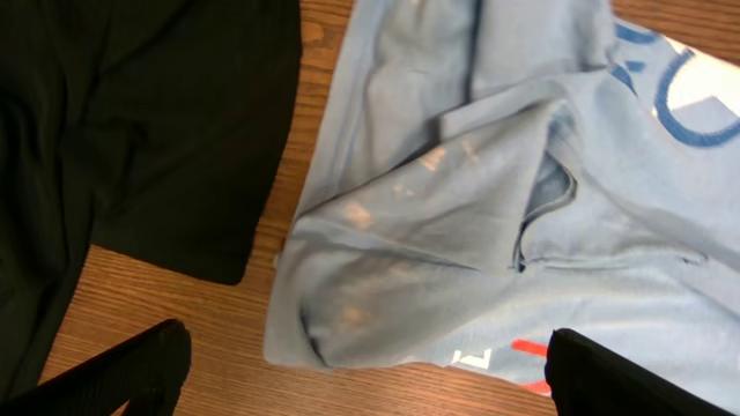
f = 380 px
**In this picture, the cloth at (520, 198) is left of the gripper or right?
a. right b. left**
a

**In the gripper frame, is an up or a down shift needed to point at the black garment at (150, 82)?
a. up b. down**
a

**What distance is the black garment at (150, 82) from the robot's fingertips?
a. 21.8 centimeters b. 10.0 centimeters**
a

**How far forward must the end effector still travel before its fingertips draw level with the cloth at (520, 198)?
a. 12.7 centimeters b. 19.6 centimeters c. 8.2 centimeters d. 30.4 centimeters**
a

